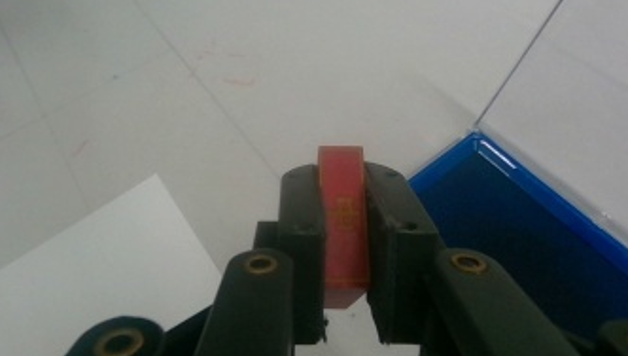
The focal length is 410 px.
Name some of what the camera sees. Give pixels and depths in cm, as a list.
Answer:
- shallow blue case (543,233): 17.8 cm
- small red block (343,224): 9.4 cm

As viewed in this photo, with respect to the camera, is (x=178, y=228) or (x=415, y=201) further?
(x=178, y=228)

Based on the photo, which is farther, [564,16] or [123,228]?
[564,16]

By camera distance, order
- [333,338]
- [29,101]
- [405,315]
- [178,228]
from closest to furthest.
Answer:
[405,315] < [333,338] < [178,228] < [29,101]

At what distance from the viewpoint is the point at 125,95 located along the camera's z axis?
0.255 metres

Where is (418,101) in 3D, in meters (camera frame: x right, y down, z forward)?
(0.060, -0.044, 0.238)

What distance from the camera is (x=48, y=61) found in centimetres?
27.6

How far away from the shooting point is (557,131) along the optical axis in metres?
0.221

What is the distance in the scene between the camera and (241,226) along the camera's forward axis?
20.5 centimetres

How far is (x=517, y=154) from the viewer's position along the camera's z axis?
0.216m

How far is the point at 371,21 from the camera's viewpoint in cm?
27.4

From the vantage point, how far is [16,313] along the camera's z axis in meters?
0.189

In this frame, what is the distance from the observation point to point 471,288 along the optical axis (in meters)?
0.065

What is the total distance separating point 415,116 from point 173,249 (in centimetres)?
14.8

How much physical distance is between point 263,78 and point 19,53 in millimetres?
181

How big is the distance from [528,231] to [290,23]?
0.641 ft

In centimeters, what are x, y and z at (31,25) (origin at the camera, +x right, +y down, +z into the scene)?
(-21.0, -11.3, 29.6)

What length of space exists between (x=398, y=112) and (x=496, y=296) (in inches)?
7.16
